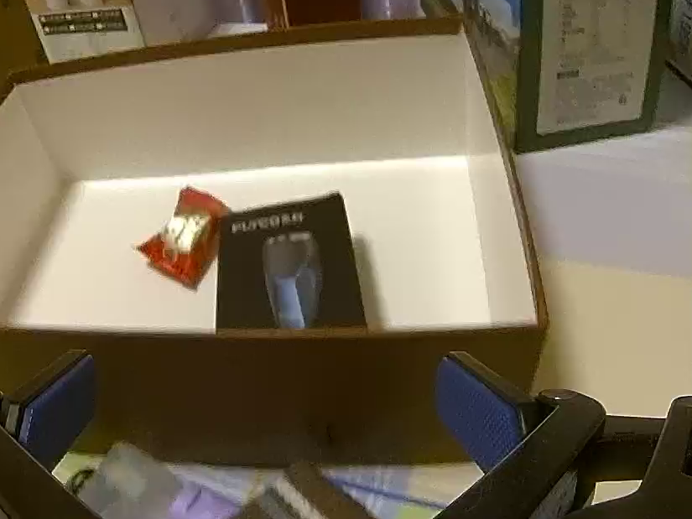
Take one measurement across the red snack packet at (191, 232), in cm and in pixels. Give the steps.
Physical size ≈ 6.4 cm
Opposite edges: (163, 274), (215, 197)
Size in pixels = √((215 − 163)² + (274 − 197)²) = 93 px
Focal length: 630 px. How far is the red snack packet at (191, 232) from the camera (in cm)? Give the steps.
Distance = focal length × physical size ÷ size in pixels = 630 × 6.4 ÷ 93 = 43.4 cm
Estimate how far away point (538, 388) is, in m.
0.308
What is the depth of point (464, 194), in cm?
42.6
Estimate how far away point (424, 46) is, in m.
0.396
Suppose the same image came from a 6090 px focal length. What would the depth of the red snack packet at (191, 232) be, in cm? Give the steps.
Distance = focal length × physical size ÷ size in pixels = 6090 × 6.4 ÷ 93 = 419.1 cm
